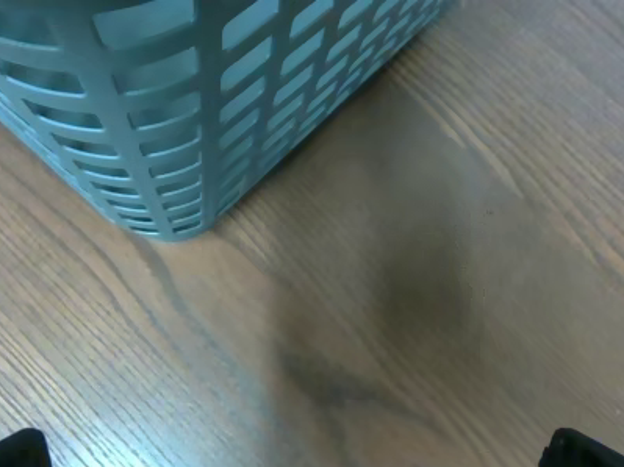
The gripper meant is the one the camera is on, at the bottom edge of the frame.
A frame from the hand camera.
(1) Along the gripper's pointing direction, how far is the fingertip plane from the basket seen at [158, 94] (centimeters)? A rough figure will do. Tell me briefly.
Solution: 11 cm along the approach axis.
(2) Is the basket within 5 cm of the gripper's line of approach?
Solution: no
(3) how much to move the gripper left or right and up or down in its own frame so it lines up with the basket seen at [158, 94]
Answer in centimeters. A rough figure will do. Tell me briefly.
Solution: The gripper should go 4 cm left and 5 cm up.
